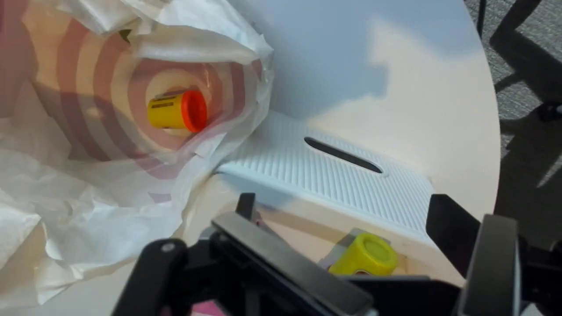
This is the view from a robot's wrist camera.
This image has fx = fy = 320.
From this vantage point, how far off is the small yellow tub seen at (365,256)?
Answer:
Roughly 25.2 cm
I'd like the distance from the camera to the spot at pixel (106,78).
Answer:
Roughly 40.6 cm
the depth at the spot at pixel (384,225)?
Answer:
Roughly 27.7 cm
